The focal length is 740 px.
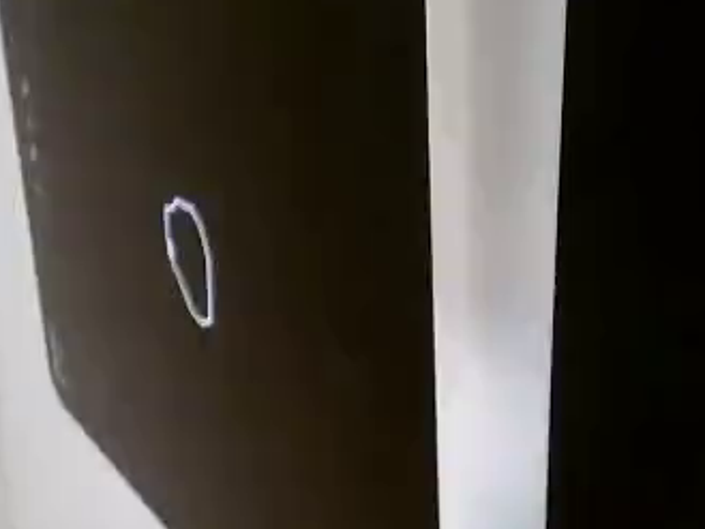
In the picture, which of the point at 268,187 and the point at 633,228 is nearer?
the point at 633,228

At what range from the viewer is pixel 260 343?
18.0 centimetres

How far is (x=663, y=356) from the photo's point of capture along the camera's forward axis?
0.097 meters

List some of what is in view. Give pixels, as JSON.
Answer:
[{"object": "apple pencil", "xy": [493, 195]}]

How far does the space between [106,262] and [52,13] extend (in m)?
0.078

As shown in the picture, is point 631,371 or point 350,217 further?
point 350,217

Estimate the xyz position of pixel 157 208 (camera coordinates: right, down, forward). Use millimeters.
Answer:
(-54, -15, 210)

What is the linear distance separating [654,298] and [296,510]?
11.7cm

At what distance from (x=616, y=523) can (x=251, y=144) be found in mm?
105

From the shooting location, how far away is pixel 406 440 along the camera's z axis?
142 millimetres

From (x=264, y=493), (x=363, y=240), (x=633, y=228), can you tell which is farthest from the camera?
(x=264, y=493)

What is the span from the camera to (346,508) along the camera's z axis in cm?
16.5

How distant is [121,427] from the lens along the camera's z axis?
0.914 feet

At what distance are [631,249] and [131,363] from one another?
19.5 centimetres

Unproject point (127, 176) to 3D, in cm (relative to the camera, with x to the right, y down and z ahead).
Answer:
(-6.6, -2.5, 22.1)

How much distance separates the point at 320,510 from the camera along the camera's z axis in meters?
0.175

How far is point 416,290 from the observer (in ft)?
0.429

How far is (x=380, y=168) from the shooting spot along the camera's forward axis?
13.3cm
